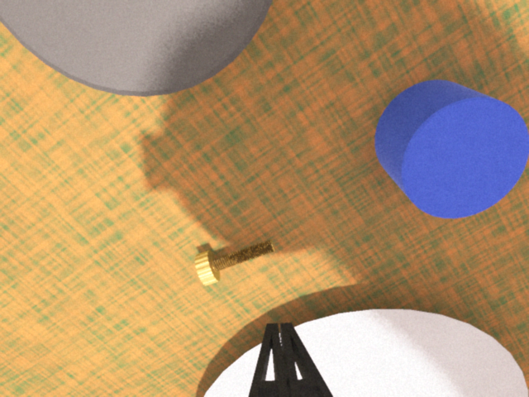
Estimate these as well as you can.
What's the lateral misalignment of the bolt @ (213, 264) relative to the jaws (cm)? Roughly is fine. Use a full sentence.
The lateral offset of the bolt @ (213, 264) from the gripper fingertips is 2 cm to the left.
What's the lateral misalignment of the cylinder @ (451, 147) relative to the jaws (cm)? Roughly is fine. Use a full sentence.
The lateral offset of the cylinder @ (451, 147) from the gripper fingertips is 6 cm to the right.
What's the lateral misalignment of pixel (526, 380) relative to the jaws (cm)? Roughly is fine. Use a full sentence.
The lateral offset of pixel (526, 380) from the gripper fingertips is 15 cm to the right.
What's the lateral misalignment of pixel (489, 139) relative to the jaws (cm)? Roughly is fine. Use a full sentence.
The lateral offset of pixel (489, 139) from the gripper fingertips is 7 cm to the right.
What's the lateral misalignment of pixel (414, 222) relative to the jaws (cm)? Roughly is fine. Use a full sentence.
The lateral offset of pixel (414, 222) from the gripper fingertips is 7 cm to the right.
